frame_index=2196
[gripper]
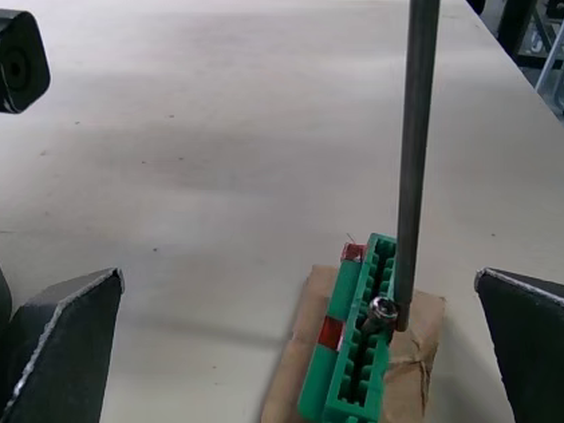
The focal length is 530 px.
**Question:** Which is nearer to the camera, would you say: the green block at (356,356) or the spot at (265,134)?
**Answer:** The green block at (356,356).

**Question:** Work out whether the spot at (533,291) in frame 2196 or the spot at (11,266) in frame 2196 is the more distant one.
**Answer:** The spot at (11,266) in frame 2196.

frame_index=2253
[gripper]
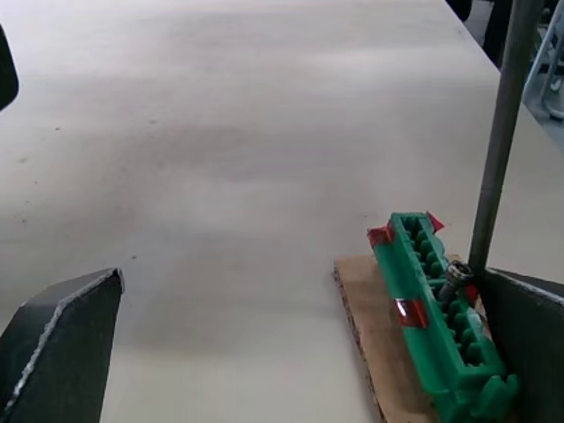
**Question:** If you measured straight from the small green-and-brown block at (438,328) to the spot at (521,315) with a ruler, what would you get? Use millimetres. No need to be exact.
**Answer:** 14 mm.

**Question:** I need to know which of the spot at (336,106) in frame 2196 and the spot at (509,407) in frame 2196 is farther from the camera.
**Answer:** The spot at (336,106) in frame 2196.

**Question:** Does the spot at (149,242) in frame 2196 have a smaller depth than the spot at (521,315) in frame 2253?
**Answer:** No.

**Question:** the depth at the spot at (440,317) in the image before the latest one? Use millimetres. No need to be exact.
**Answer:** 113 mm.

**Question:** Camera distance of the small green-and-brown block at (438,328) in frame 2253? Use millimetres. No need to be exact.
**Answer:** 94 mm.

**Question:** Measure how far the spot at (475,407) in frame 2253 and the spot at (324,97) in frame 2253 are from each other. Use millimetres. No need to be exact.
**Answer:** 137 mm.

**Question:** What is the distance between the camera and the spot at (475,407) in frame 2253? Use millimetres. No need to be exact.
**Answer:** 88 mm.

